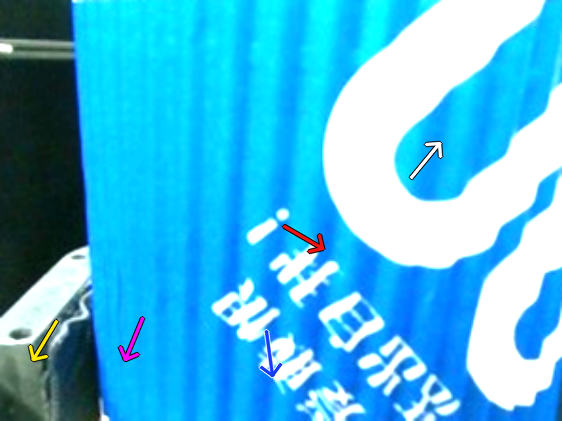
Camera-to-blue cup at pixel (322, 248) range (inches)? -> 1.9 inches.
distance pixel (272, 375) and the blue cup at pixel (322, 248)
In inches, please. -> 0.6 inches.
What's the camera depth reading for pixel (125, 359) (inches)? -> 2.4 inches.
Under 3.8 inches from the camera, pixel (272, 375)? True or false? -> True.
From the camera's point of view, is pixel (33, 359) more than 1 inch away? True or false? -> True.
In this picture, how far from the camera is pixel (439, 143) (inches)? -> 1.8 inches.
